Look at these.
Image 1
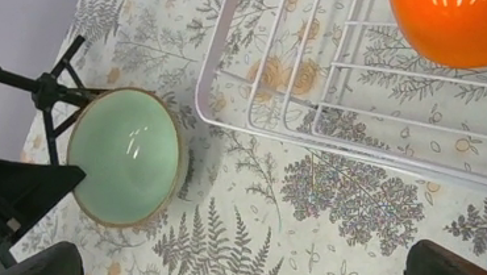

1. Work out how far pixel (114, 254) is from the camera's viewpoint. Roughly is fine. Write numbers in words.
fifty-eight centimetres
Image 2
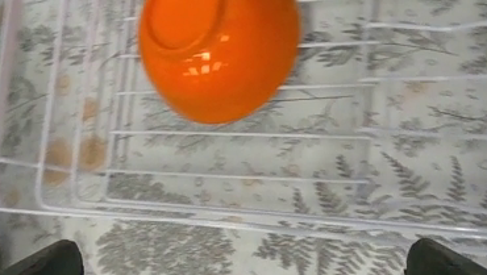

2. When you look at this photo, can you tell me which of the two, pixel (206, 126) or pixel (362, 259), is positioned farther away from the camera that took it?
pixel (206, 126)
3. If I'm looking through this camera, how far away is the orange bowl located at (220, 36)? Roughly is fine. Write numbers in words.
thirty-five centimetres
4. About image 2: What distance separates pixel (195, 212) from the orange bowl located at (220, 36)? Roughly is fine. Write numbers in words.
fourteen centimetres
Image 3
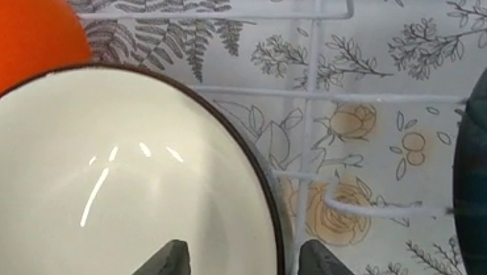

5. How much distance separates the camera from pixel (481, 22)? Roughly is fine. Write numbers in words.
twenty-three centimetres
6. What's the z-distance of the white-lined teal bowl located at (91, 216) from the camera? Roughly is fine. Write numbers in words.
eighteen centimetres
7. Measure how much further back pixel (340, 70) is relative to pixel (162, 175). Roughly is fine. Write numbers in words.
seven centimetres
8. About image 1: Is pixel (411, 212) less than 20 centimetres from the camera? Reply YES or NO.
NO
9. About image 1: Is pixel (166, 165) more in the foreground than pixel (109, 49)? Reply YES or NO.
YES
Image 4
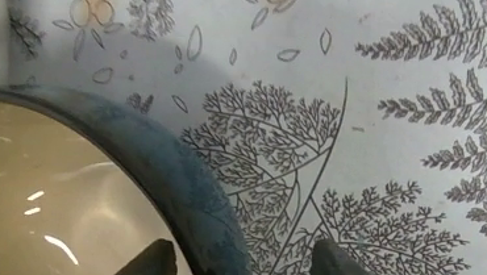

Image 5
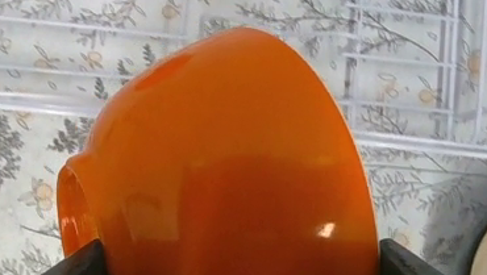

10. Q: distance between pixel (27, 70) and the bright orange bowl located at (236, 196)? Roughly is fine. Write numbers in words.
twenty-eight centimetres
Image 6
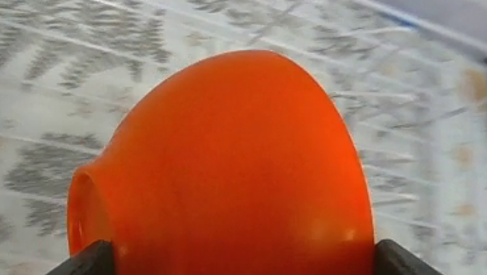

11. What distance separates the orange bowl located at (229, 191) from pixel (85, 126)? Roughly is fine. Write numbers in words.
twenty-two centimetres
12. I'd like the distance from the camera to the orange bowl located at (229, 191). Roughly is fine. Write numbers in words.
thirteen centimetres
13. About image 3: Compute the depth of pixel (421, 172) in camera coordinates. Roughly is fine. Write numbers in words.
twenty-three centimetres
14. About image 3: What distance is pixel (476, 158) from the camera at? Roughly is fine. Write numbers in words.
fourteen centimetres
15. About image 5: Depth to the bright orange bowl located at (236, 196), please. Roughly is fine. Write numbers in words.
thirteen centimetres
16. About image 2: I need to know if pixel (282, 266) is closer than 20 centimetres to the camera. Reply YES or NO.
NO
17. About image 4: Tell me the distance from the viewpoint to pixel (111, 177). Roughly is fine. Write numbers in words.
twenty centimetres
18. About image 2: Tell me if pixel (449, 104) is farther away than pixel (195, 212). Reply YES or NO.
NO
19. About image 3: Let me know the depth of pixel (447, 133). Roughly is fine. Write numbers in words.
twenty-three centimetres
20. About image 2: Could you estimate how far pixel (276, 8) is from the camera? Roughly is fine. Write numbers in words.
thirty-six centimetres
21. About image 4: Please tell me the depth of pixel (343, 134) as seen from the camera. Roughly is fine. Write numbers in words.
eighteen centimetres
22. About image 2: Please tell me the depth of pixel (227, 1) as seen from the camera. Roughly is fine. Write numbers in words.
thirty-five centimetres
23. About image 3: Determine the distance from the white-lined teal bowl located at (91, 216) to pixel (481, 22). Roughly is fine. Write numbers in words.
seventeen centimetres
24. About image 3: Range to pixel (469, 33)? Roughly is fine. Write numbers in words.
twenty-three centimetres
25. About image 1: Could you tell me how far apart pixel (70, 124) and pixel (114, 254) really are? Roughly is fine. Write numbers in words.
seventeen centimetres
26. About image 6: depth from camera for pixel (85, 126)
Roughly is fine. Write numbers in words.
thirty-three centimetres
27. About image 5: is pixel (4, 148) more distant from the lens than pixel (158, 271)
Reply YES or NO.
YES
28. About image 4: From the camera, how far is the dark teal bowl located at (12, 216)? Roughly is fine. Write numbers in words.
nineteen centimetres
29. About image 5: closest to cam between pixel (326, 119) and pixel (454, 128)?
pixel (326, 119)
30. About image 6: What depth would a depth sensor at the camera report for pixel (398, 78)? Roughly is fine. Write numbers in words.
forty-five centimetres
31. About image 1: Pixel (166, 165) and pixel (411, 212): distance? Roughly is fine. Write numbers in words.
twenty-two centimetres
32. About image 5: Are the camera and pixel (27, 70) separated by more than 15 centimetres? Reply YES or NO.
YES
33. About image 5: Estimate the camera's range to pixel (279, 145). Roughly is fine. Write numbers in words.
thirteen centimetres
